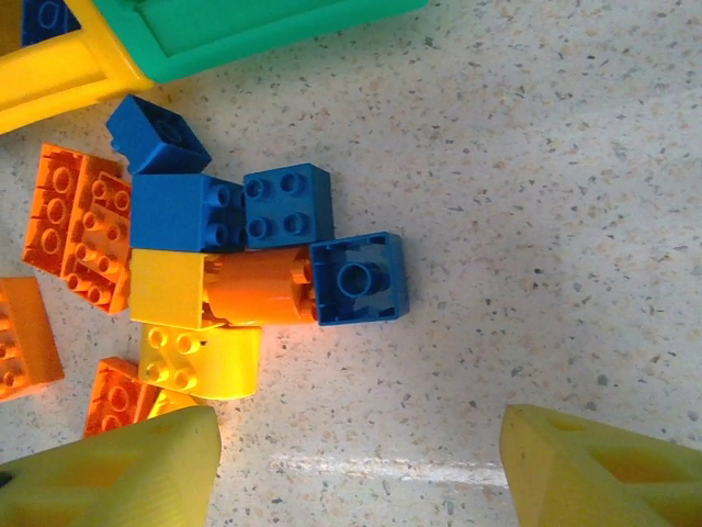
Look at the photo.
**Working right-to-left across the frame, which of the blue lego seen at (289,200) and the orange brick seen at (30,362) gets handled last, the blue lego seen at (289,200) or the orange brick seen at (30,362)?**
the orange brick

**If you trim the photo inward from its right edge, which gets cut off first, the orange brick seen at (30,362) or the blue brick seen at (151,136)?**
the blue brick

**A card covers exactly one half of the image, left or right. Which half must it be if the blue brick seen at (151,136) is showing?**
right

**After mirroring the image top-to-bottom, which would appear higher, the blue brick seen at (151,136) or the orange brick seen at (30,362)?**
the orange brick

